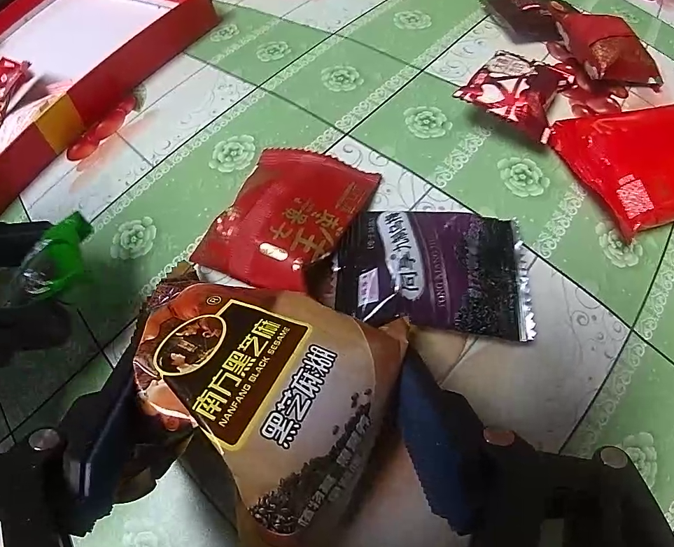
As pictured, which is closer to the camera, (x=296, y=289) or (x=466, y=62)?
(x=296, y=289)

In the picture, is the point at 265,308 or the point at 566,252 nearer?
the point at 265,308

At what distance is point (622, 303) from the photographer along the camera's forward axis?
0.431 feet

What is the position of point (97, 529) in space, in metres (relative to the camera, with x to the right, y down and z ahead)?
(-0.078, 0.092, 0.114)

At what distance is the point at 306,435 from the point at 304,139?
0.436 ft

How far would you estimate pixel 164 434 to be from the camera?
0.090 metres

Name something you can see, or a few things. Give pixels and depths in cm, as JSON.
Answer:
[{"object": "purple packet", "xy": [437, 268], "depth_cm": 12.9}, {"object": "brown black-sesame packet", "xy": [276, 380], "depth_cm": 9.1}, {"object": "red packet", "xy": [292, 219], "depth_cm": 14.0}]

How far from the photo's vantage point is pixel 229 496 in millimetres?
119

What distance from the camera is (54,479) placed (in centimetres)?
6.1

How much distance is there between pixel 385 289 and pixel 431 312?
0.051ft

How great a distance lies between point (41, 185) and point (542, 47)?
0.950 ft

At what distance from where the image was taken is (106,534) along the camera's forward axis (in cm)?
11.3

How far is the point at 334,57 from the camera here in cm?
20.7

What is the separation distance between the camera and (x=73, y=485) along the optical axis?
0.202 ft

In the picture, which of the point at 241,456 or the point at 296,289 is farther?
the point at 296,289

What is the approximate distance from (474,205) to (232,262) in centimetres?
9.2

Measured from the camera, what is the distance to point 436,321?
12.8 centimetres

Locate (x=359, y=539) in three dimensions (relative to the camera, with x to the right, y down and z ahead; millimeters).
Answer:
(10, 78, 110)
